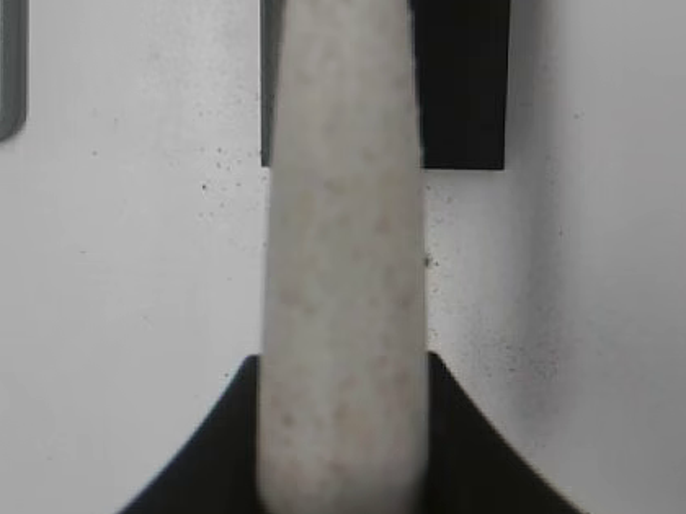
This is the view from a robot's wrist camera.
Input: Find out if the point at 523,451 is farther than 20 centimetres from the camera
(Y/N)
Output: Y.
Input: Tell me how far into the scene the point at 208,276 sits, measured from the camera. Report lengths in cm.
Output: Approx. 27.1 centimetres.
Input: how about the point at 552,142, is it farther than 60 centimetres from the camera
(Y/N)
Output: N.
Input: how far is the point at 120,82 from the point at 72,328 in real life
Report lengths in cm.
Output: Approx. 8.6 centimetres.
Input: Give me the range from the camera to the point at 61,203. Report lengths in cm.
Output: Approx. 27.2 centimetres.
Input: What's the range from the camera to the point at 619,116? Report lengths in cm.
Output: Approx. 25.2 centimetres.
